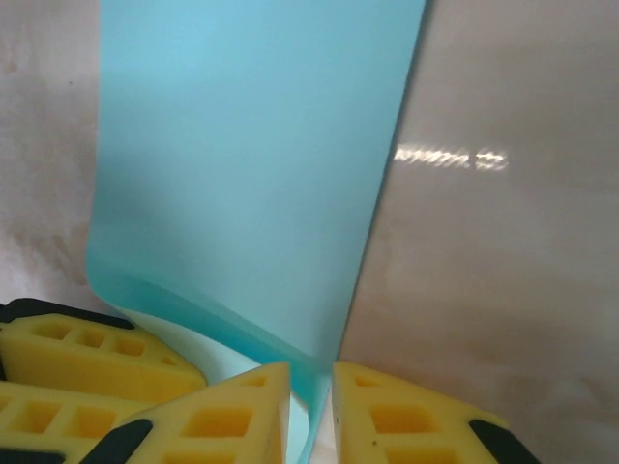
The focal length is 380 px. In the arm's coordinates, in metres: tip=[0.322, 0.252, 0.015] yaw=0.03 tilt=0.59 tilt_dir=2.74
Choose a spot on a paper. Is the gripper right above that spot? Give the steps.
Paper: pixel (252, 146)
Spot straight below the gripper: (325, 366)
Error right in the image ≈ -0.020 m
Error up in the image ≈ 0.056 m
Image right, in the arm's axes = (cos(yaw), sin(yaw)) = (cos(0.03), sin(0.03)) = (1.000, 0.030)
Image up, in the arm's axes = (-sin(yaw), cos(yaw)) = (-0.030, 1.000)
Move = error right × image right + error up × image up = -0.020 × (1.000, 0.030) + 0.056 × (-0.030, 1.000) = (-0.022, 0.055) m
Goal = tip + move = (0.322, 0.252) + (-0.022, 0.055) = (0.300, 0.307) m
Length of the move = √((-0.022)² + 0.055²) = 0.059 m
Lined up (within 0.02 m)? 0.059 ≥ 0.02, so no
